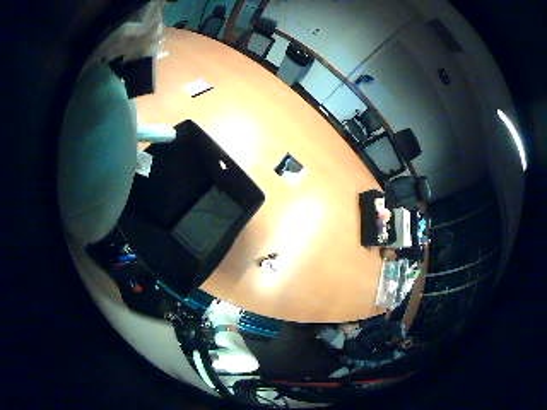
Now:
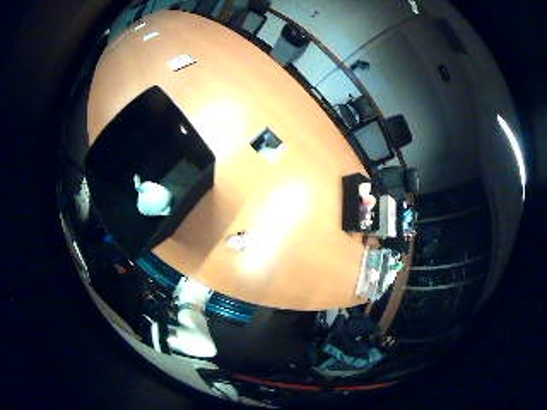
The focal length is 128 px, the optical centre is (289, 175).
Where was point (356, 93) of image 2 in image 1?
[362, 107]
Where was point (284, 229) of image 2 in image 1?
[310, 249]
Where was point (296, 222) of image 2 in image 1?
[320, 242]
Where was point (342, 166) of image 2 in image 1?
[357, 183]
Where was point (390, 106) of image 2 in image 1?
[396, 118]
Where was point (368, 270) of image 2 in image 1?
[386, 281]
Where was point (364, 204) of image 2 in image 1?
[380, 218]
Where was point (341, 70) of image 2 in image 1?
[345, 86]
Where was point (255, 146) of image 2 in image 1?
[278, 171]
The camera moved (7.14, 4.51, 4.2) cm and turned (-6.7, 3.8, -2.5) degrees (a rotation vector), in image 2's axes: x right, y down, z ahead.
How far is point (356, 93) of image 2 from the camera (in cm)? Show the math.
Match in image 1: (362, 107)
Lens distortion: too large to triangulate
Depth ≈ 199.8 cm
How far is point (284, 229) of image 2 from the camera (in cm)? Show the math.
Match in image 1: (310, 249)
Lens distortion: too large to triangulate
Depth ≈ 57.9 cm
